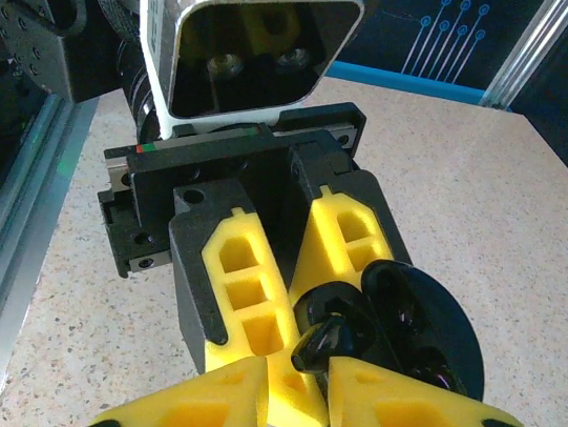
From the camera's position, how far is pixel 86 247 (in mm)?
342

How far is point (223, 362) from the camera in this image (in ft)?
0.337

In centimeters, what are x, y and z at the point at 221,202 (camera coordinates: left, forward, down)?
(1.9, 12.2, -0.3)

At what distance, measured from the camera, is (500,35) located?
73.6 centimetres

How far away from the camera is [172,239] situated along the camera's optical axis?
0.372ft

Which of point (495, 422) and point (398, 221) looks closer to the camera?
point (495, 422)

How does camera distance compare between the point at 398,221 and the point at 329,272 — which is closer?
the point at 329,272

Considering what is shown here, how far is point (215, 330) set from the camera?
105 mm

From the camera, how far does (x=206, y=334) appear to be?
104 mm

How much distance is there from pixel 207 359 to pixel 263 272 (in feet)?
0.088

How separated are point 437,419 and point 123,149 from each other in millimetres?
113

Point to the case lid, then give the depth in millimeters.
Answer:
(433, 330), 99 millimeters

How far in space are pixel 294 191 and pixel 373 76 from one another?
666mm

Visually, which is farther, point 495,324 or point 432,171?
point 432,171

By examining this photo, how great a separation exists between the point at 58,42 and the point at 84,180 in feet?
0.705

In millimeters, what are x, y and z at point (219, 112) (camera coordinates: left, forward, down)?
(18, 115, -28)

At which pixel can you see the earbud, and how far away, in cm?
[324,346], 9.9 cm

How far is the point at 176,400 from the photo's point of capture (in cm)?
7.0

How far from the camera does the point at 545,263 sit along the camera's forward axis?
0.476 metres
